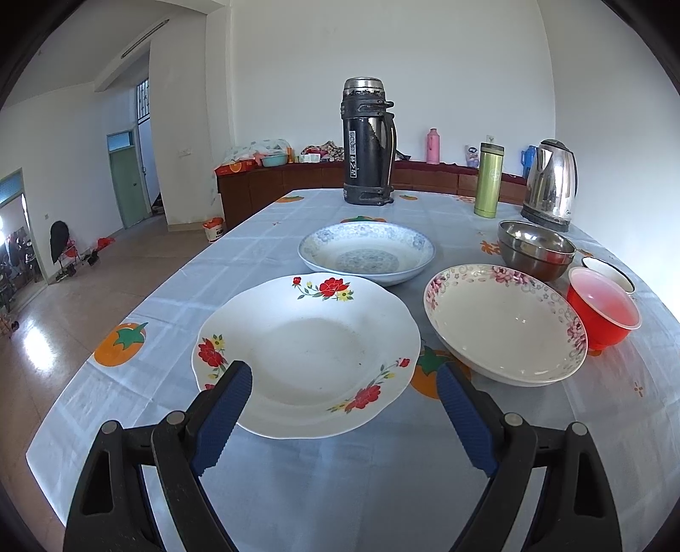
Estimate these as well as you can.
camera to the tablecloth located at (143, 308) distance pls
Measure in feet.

That's 1 foot.

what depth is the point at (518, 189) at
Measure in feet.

Approximately 6 feet.

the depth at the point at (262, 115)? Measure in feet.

Close to 8 feet.

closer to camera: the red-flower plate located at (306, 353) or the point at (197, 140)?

It looks like the red-flower plate located at (306, 353) is nearer.

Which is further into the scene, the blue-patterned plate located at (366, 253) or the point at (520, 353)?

The blue-patterned plate located at (366, 253) is further.

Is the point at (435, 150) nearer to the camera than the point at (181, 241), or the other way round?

Looks like the point at (435, 150).

